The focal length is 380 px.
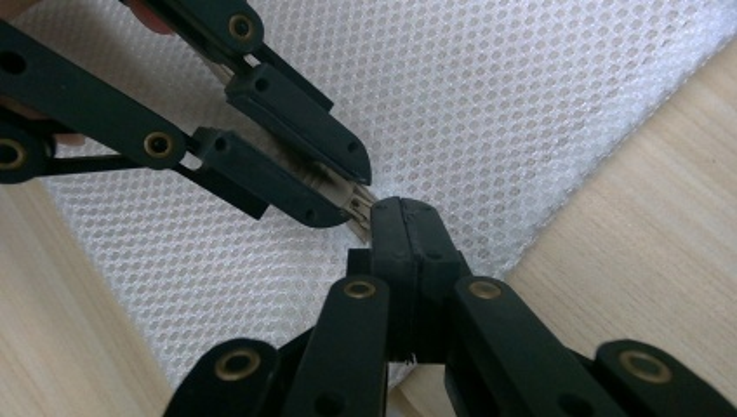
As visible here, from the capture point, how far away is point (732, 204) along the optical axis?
0.338 ft

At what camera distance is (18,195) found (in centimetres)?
14.1

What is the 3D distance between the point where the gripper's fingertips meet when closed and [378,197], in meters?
0.01

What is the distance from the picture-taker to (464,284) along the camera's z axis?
0.06m

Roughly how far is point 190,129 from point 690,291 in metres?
0.16

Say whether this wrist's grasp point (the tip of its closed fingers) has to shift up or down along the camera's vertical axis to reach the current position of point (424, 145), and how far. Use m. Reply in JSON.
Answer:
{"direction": "up", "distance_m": 0.026}

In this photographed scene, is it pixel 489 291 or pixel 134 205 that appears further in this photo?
pixel 134 205

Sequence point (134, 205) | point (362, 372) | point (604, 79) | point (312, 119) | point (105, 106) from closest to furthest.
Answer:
1. point (362, 372)
2. point (105, 106)
3. point (312, 119)
4. point (604, 79)
5. point (134, 205)

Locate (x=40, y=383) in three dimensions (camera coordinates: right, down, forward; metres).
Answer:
(-0.110, 0.059, 0.126)

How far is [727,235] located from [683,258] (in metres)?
0.01

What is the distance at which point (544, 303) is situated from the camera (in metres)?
0.11

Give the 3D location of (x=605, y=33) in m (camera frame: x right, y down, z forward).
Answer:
(0.072, -0.053, 0.114)

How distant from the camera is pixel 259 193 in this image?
89 millimetres

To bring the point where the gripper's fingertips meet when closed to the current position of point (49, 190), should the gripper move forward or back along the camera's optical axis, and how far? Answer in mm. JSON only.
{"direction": "forward", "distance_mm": 27}

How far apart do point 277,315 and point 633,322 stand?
101 millimetres

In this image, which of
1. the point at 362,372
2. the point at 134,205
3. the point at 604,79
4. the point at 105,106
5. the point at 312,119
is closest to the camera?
the point at 362,372

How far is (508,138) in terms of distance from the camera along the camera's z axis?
0.11 m

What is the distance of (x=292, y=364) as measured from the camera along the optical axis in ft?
0.20

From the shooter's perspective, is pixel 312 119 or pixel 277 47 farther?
pixel 277 47

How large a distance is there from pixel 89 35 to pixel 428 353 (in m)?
0.17

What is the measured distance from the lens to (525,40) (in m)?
0.12

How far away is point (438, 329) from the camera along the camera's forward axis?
0.07 metres

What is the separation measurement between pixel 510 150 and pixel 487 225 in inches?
0.93

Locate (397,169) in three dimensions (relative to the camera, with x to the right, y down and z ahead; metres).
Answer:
(0.009, -0.012, 0.117)

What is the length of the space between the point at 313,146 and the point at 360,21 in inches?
2.38

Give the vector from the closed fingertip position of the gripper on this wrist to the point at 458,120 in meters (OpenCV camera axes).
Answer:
(0.019, -0.033, 0.004)

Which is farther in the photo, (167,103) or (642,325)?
(167,103)
